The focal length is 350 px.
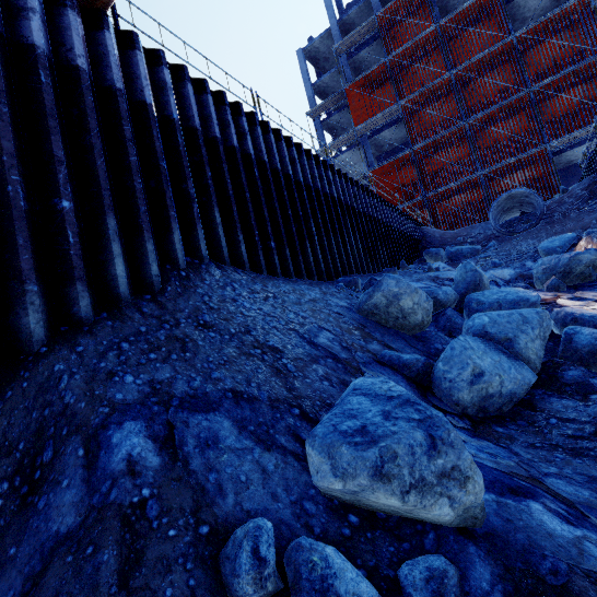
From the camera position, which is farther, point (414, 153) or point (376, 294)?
point (414, 153)

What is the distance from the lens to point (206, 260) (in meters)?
5.61

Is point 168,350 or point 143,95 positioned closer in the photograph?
point 168,350

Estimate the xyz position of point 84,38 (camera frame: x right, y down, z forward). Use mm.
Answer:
(-3023, -3646, 4995)

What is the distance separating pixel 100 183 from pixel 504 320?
5.73 m

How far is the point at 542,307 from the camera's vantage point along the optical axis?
7.87m

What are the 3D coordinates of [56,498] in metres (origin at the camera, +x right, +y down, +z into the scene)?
(-1.72, 1.42, 2.34)

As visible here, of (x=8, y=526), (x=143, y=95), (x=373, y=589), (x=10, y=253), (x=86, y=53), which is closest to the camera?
(x=373, y=589)

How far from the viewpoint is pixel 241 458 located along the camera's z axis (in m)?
2.69

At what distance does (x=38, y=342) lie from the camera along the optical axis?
11.0 ft

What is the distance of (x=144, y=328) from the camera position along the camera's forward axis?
392 cm

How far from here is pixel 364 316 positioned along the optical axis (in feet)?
20.1

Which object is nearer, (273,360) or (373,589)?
(373,589)

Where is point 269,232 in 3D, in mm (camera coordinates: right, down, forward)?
(-625, -1370, 7381)

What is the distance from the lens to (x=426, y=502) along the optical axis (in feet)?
6.25

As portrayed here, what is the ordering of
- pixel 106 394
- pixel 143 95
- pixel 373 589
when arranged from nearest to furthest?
1. pixel 373 589
2. pixel 106 394
3. pixel 143 95

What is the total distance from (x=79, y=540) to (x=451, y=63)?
34.1m

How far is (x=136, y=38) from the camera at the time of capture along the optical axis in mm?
5660

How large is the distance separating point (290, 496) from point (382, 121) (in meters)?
34.4

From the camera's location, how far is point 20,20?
166 inches

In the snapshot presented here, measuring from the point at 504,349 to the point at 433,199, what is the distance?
26047mm

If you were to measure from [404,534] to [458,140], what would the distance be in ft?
99.7

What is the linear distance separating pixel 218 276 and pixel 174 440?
3.07 m
